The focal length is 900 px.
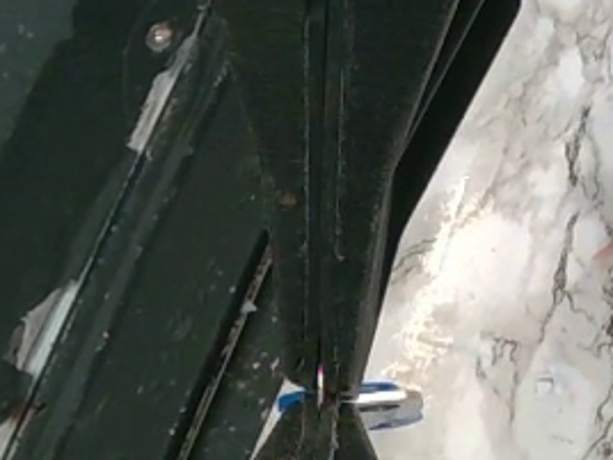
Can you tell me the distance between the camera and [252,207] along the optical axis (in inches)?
13.74

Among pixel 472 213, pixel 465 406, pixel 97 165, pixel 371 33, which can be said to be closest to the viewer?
pixel 371 33

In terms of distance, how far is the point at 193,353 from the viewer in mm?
335

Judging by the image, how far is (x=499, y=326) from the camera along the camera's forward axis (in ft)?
0.994

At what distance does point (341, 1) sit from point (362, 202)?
0.027 m

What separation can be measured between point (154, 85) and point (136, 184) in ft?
0.139

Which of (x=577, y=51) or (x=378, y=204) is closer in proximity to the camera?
(x=378, y=204)

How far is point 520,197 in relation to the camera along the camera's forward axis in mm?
317

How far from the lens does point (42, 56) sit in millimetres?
398

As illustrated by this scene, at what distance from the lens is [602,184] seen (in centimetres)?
31.0

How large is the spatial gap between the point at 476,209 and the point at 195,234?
0.354 ft

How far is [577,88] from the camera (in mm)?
326

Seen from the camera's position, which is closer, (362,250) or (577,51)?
(362,250)

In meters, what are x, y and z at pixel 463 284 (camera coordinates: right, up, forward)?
(0.055, -0.019, 0.312)

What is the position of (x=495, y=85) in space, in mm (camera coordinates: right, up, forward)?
(70, 53, 335)

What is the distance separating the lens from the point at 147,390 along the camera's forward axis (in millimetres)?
334

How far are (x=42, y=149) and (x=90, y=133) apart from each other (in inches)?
0.87
